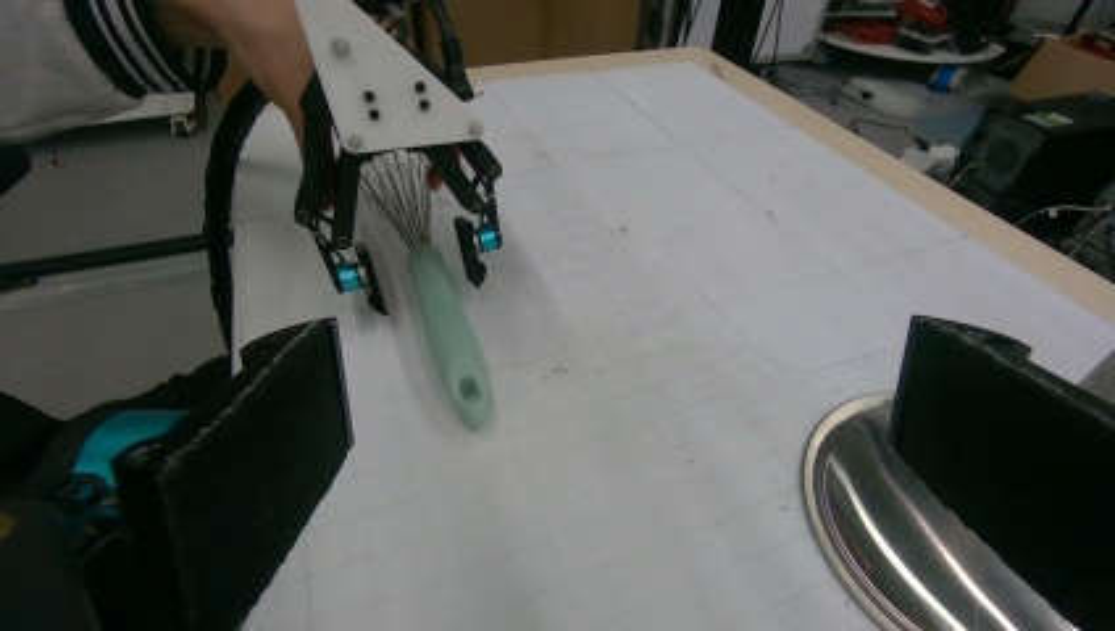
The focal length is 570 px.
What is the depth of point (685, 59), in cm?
75.4
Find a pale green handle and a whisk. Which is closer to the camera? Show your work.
Pale green handle: at (450, 337), depth ≈ 29.6 cm
Whisk: at (408, 172), depth ≈ 45.4 cm
Comparison: 29.6 < 45.4
Closer to the camera: pale green handle
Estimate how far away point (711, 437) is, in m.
0.281
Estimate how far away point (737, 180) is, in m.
0.477
